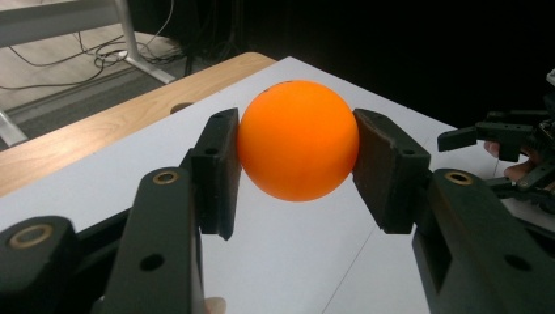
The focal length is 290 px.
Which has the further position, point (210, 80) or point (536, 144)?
point (210, 80)

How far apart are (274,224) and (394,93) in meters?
1.06

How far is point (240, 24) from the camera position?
1.45m

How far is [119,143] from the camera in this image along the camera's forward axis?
0.34 m

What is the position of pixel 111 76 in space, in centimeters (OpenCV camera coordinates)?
(-101.4, -49.5, 173.0)

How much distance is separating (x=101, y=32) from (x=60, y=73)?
26.52 inches

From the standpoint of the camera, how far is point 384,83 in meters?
1.18

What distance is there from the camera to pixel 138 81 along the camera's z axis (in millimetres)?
1726

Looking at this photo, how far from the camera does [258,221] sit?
11.24 inches

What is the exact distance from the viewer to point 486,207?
0.208 ft

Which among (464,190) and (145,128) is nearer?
(464,190)

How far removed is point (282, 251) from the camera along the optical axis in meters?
0.26

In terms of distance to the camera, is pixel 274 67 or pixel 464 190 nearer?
pixel 464 190

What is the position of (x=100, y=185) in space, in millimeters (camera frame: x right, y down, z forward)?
(-185, 29, 294)

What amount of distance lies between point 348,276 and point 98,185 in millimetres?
265

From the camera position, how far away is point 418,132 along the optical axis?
1.418ft

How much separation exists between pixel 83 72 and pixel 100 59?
0.18 metres

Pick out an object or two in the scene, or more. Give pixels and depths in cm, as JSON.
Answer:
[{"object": "ball", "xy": [299, 139], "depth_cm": 9.0}]
